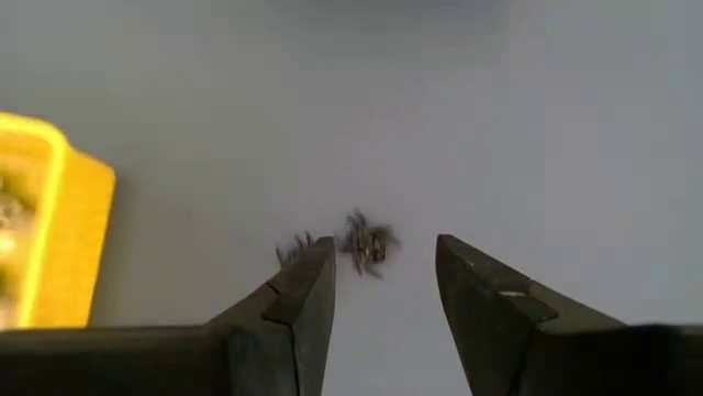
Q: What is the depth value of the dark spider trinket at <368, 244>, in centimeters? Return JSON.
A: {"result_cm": 18.2}
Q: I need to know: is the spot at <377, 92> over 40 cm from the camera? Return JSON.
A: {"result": false}
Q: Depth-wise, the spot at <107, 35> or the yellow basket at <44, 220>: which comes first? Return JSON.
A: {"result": "yellow basket at <44, 220>"}
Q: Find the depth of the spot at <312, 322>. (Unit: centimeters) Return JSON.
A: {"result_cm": 7.4}
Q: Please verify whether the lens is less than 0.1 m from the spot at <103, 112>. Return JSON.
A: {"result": false}
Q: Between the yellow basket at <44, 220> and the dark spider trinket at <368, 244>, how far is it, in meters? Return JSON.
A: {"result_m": 0.129}
